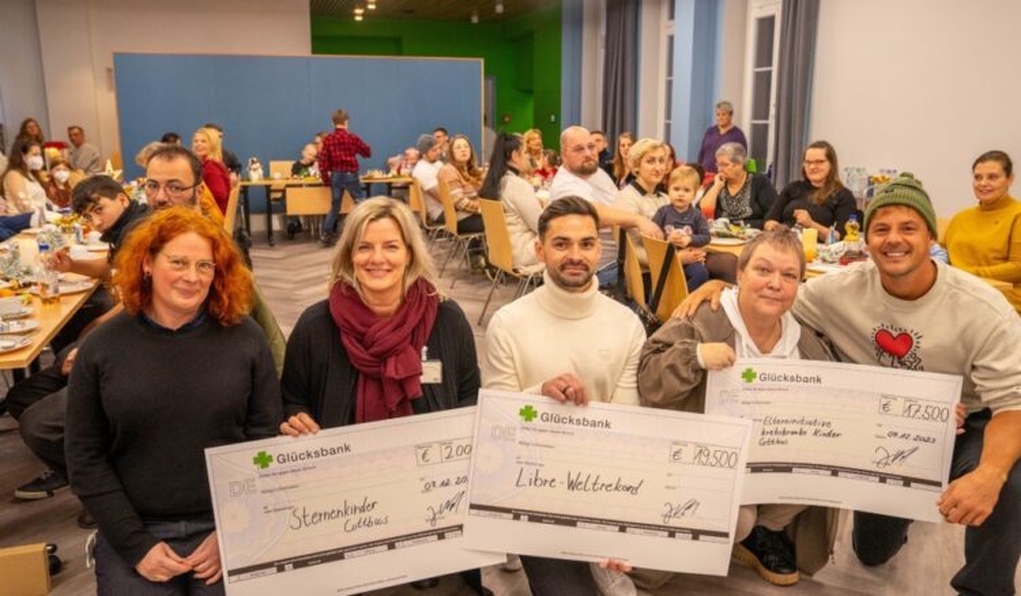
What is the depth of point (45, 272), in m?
3.146
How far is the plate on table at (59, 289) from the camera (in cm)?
333.0
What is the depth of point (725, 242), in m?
4.574
